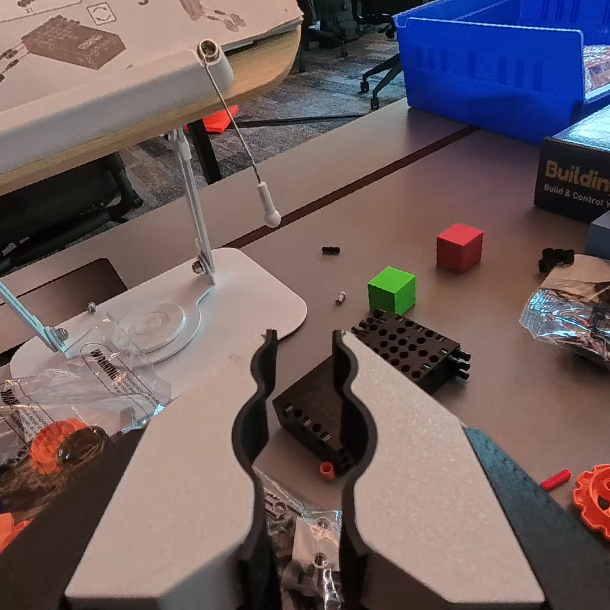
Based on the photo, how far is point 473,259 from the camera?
372 mm

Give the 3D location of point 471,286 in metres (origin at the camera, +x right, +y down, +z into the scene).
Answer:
(0.126, -0.008, 0.354)

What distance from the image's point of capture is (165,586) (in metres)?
0.06

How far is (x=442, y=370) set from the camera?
0.899 ft

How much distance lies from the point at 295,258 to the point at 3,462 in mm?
280

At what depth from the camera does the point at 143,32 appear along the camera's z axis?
0.28 metres

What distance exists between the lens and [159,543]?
0.07 metres

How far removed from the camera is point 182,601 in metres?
0.06

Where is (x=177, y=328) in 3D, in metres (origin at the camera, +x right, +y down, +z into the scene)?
(-0.102, 0.025, 0.366)

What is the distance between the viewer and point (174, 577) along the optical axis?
5.9 cm

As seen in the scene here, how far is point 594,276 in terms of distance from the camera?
32.5 cm

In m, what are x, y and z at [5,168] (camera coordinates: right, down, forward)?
(-0.151, -0.064, 0.248)

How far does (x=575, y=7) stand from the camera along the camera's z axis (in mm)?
643
